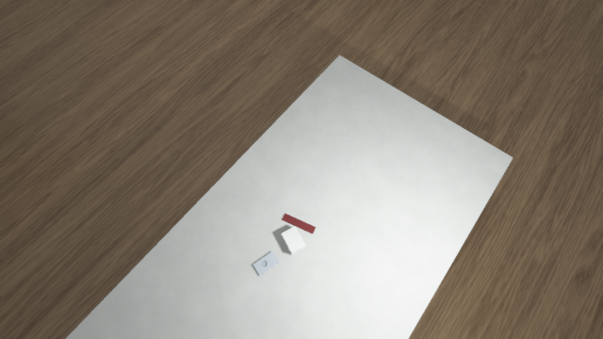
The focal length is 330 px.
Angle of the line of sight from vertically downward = 24°
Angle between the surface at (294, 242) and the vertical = 89°
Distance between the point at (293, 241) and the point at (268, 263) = 9.5 cm
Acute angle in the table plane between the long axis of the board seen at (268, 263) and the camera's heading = 54°
